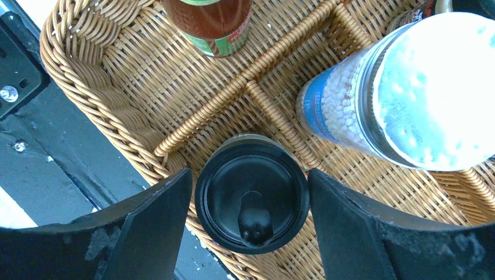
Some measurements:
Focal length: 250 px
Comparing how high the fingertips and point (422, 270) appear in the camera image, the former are higher.
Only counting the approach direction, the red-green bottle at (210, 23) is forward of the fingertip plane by 48 millimetres.
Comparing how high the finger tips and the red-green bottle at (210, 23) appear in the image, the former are lower.
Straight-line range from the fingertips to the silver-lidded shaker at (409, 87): 92 millimetres.
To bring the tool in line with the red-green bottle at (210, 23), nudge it left.
